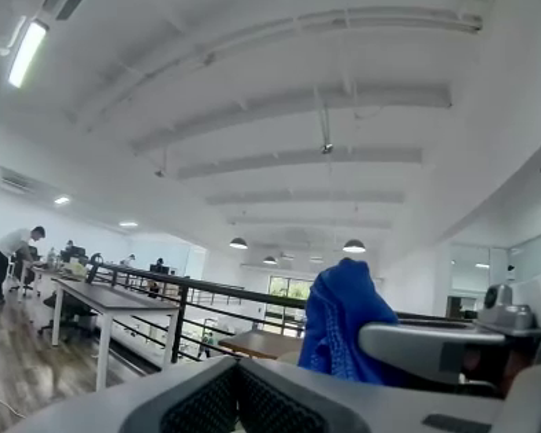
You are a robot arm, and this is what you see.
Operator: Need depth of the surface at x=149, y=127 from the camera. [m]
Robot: 3.27
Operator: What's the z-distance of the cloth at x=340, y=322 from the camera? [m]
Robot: 0.15
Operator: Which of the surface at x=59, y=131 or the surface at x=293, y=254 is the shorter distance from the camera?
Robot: surface at x=59, y=131
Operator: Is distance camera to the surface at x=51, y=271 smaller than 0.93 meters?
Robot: nope
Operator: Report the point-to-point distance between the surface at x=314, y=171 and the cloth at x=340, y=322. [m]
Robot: 4.49
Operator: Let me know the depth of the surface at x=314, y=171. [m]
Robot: 4.43
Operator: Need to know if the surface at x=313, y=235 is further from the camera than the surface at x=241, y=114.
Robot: yep
